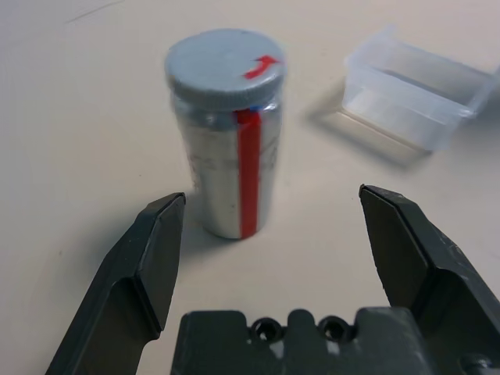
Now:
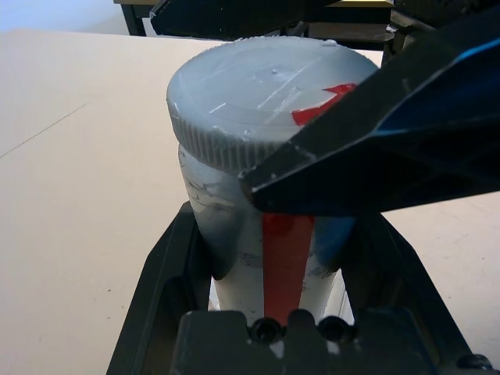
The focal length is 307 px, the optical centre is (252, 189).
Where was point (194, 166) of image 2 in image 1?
moved
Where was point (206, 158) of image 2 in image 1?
on the gripper
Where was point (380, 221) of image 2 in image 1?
on the gripper
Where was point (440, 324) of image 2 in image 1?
on the gripper
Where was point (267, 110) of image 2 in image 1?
moved
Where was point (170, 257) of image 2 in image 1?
on the gripper
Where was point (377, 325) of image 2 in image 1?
on the gripper
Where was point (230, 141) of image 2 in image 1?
moved
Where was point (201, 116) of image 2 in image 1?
moved
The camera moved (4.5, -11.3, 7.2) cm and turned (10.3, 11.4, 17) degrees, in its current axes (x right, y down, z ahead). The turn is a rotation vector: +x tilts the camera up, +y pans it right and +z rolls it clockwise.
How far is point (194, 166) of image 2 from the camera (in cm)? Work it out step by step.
Match in image 1: it moved, so can't triangulate
Estimated depth ≈ 7.5 cm
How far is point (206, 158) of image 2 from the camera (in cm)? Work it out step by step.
Match in image 1: it moves with the camera, so can't triangulate
Estimated depth ≈ 7.0 cm
